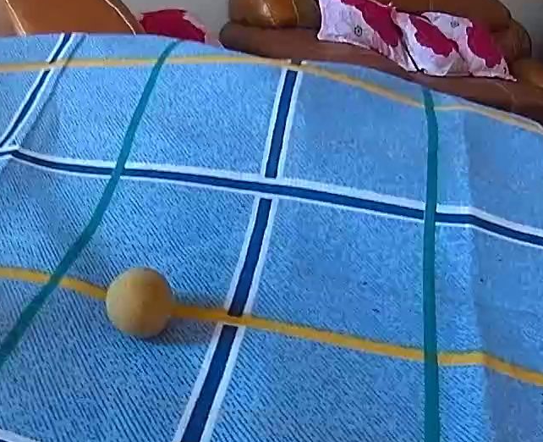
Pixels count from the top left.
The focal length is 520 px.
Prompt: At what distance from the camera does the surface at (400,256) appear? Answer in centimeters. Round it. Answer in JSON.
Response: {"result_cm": 23}

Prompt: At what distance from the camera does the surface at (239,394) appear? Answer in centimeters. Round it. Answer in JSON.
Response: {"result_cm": 17}

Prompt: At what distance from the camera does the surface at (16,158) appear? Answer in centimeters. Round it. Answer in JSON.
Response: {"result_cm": 26}

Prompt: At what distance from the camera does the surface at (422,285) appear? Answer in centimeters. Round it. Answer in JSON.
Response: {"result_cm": 22}

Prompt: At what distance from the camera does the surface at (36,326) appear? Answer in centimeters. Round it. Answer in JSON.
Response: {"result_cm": 18}

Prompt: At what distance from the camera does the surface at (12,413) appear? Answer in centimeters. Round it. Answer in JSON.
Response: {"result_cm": 15}

